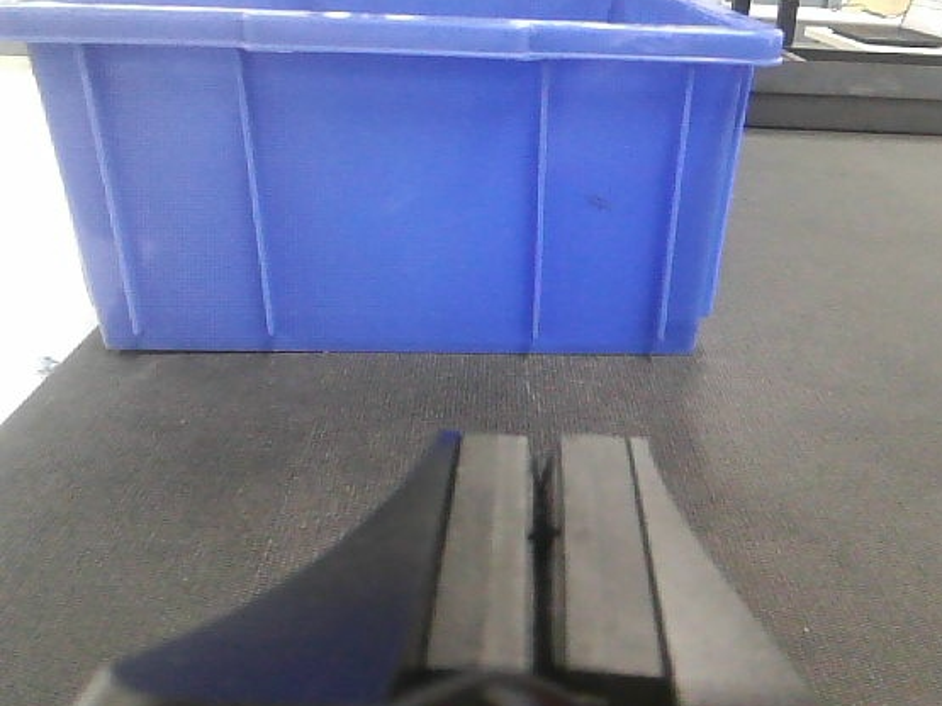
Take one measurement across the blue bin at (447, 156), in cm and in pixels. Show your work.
True span ~ 31.3 cm
Opposite edges: (57, 154), (738, 158)
Span in pixels = sqrt((738 - 57)**2 + (158 - 154)**2) = 681 px
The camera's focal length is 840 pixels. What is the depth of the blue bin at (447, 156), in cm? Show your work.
Distance = focal length * true span / span in pixels = 840 * 31.3 / 681 = 38.6 cm
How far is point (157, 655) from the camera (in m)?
0.067
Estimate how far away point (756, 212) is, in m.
0.699
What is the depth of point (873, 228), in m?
0.677
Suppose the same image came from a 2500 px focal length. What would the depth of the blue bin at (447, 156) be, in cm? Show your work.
Distance = focal length * true span / span in pixels = 2500 * 31.3 / 681 = 114.9 cm
